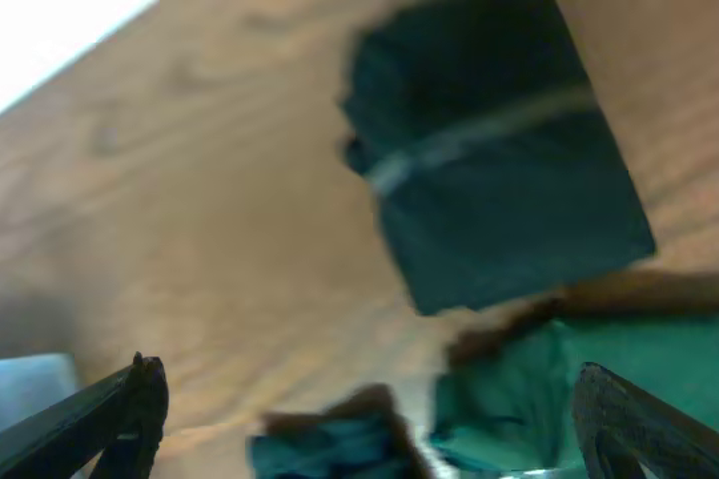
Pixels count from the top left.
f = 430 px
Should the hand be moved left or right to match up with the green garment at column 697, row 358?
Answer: Easy: right.
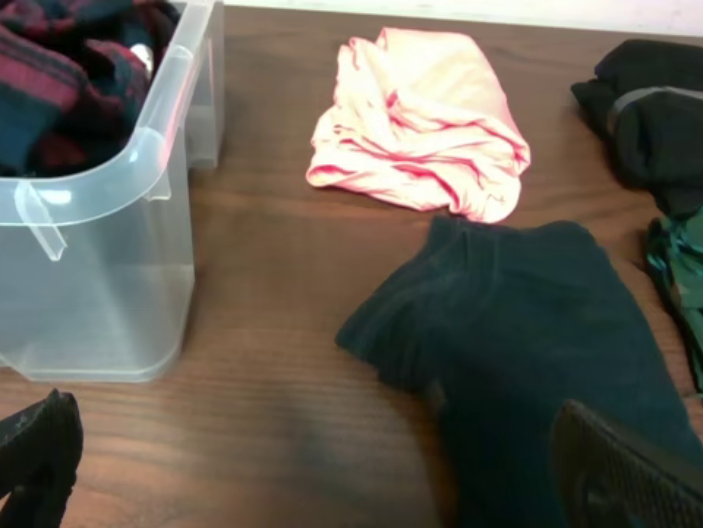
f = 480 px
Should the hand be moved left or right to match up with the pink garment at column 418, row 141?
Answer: Easy: right.
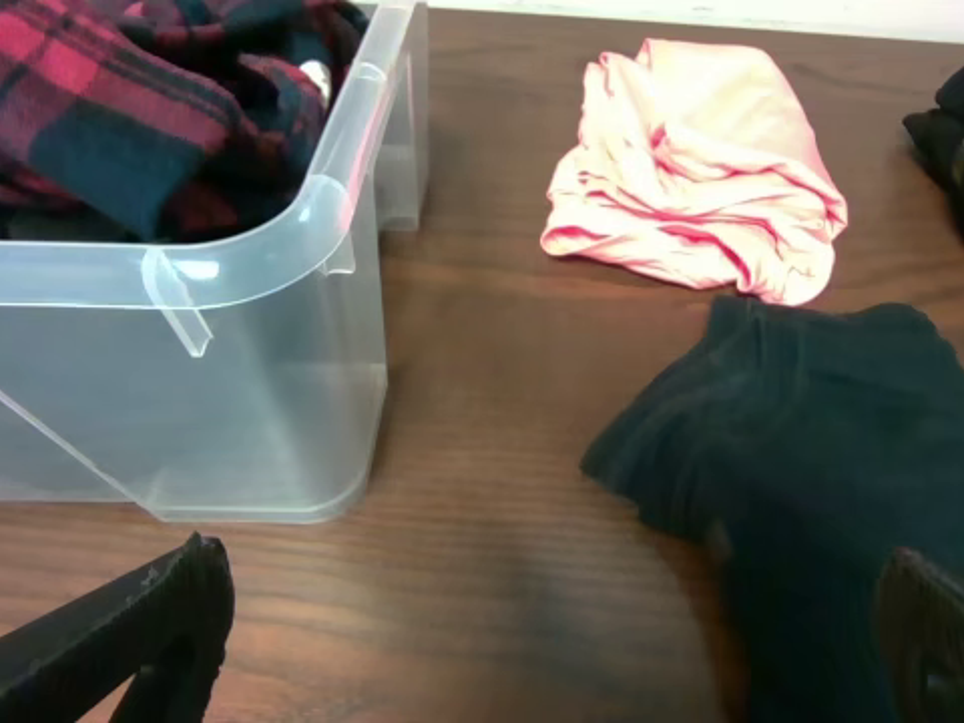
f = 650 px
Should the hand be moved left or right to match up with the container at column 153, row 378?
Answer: Easy: left.
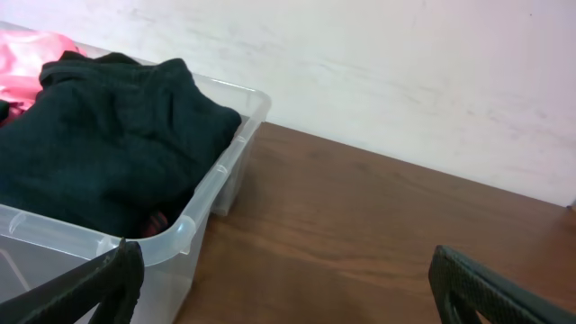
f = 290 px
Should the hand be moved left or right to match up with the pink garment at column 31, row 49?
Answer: Easy: left.
